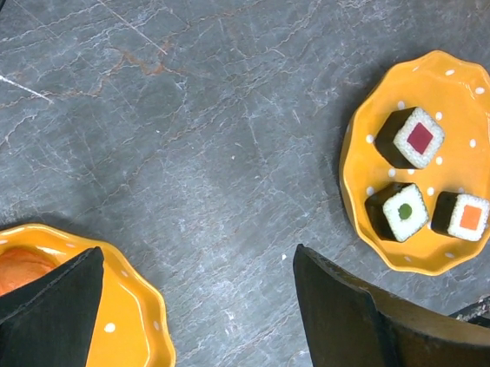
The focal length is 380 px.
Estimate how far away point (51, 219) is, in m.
0.266
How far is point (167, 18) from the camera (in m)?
0.273
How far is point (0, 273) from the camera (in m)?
0.234
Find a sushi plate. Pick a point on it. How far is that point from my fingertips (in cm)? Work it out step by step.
Where the fingertips would meet: pixel (198, 257), depth ≈ 14.9 cm
Sushi plate: pixel (437, 82), depth ≈ 33.6 cm
Forward = object depth − fingertip depth = 33.6 − 14.9 = 18.7 cm
Right of the fingertips ≈ 21.4 cm
Down from the fingertips ≈ -13.4 cm
Straight-line distance = √(forward² + right² + down²) = √(18.7² + 21.4² + (-13.4)²) = 31.4 cm
